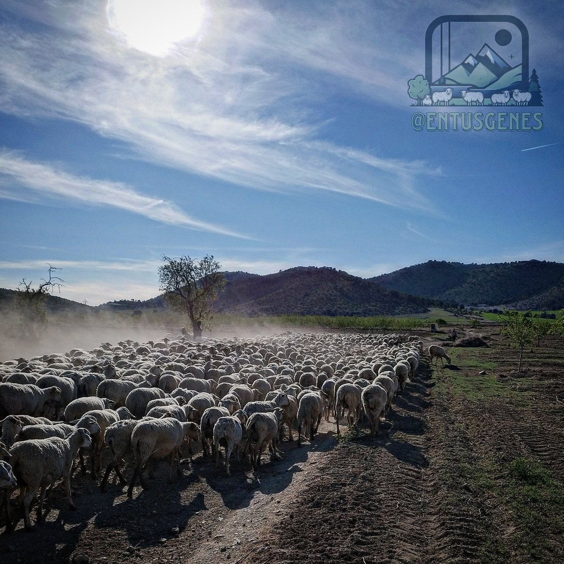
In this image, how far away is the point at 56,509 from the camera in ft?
25.0

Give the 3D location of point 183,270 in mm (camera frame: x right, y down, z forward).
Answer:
(-11737, -1429, 46062)

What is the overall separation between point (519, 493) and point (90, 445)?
30.6 feet

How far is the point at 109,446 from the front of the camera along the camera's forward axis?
8.82 meters

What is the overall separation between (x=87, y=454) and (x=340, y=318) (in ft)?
212

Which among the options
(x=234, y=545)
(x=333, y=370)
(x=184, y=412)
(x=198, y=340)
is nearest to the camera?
(x=234, y=545)

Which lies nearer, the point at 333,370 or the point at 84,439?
the point at 84,439

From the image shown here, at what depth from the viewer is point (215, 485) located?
9.41m

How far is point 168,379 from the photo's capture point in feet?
49.0

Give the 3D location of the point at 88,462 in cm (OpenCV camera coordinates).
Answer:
(-509, 476, 1017)

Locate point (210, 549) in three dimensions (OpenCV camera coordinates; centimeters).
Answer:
(-126, 470, 680)

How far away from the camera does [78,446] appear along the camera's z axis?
8062mm

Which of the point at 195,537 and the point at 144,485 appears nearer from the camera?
the point at 195,537

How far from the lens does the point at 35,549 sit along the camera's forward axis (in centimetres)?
632

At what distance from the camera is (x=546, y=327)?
34594 mm

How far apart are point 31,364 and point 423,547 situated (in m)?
16.2

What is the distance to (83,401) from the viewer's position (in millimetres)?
10625

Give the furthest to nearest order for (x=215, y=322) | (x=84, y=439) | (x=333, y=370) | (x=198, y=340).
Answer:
(x=215, y=322), (x=198, y=340), (x=333, y=370), (x=84, y=439)

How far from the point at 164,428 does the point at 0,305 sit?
60.3 m

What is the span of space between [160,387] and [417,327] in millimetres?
60490

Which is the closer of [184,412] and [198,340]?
[184,412]

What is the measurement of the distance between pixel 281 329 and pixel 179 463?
5747cm

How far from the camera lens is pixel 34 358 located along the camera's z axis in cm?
2080
